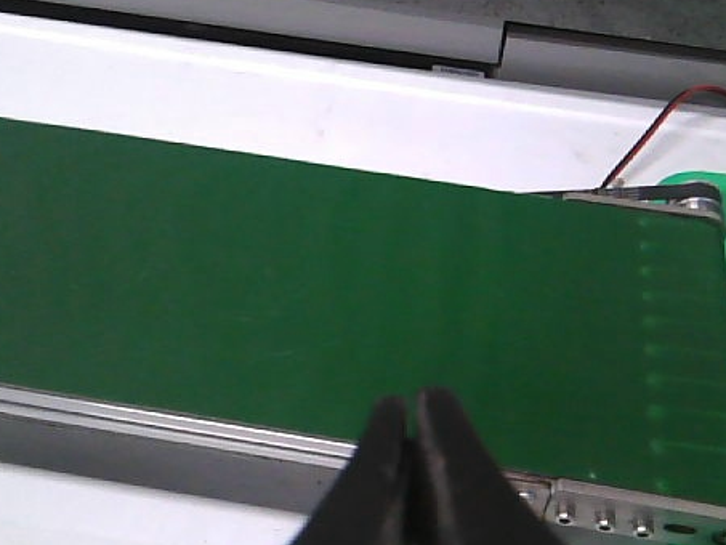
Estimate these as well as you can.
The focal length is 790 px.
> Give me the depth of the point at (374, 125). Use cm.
52.7
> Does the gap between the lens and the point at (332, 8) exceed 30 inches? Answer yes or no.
No.
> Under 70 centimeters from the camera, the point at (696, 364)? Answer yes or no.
Yes.
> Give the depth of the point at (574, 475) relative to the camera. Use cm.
29.4
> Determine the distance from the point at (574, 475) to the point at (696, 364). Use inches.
3.0
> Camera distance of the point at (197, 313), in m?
0.340
